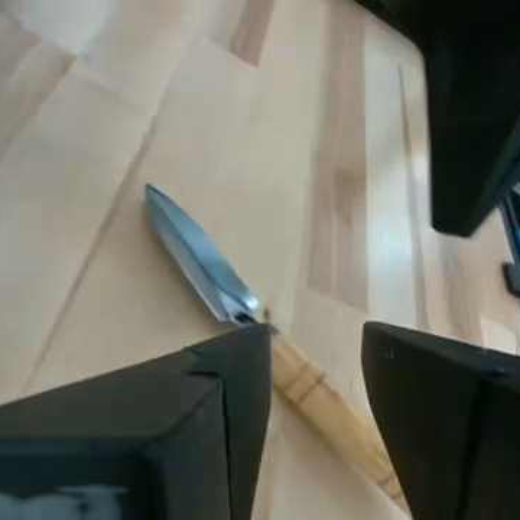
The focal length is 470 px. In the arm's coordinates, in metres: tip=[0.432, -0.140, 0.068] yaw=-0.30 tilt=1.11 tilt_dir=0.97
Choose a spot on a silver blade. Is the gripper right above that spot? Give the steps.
Silver blade: pixel (230, 298)
Where the gripper would land: (194, 439)
Offset right in the picture ≈ 0.005 m
Offset up in the picture ≈ 0.055 m
Picture right, in the arm's axes = (cos(yaw), sin(yaw)) = (cos(-0.30), sin(-0.30)) = (0.955, -0.296)
Picture up, in the arm's axes = (-sin(yaw), cos(yaw)) = (0.296, 0.955)
Move = offset right × picture right + offset up × picture up = 0.005 × (0.955, -0.296) + 0.055 × (0.296, 0.955) = (0.021, 0.051) m
New position = tip + move = (0.432, -0.140) + (0.021, 0.051) = (0.453, -0.089) m
Length of the move = √(0.021² + 0.051²) = 0.055 m
Lined up (within 0.02 m)? 0.055 ≥ 0.02, so no
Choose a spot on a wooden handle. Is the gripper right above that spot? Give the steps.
Wooden handle: pixel (348, 428)
Where the gripper would land: (194, 439)
Offset right in the picture ≈ 0.054 m
Offset up in the picture ≈ 0.008 m
Picture right, in the arm's axes = (cos(yaw), sin(yaw)) = (cos(-0.30), sin(-0.30)) = (0.955, -0.296)
Picture up, in the arm's axes = (-sin(yaw), cos(yaw)) = (0.296, 0.955)
Move = offset right × picture right + offset up × picture up = 0.054 × (0.955, -0.296) + 0.008 × (0.296, 0.955) = (0.054, -0.008) m
New position = tip + move = (0.432, -0.140) + (0.054, -0.008) = (0.486, -0.148) m
Length of the move = √(0.054² + (-0.008)²) = 0.055 m
Lined up (within 0.02 m)? 0.055 ≥ 0.02, so no
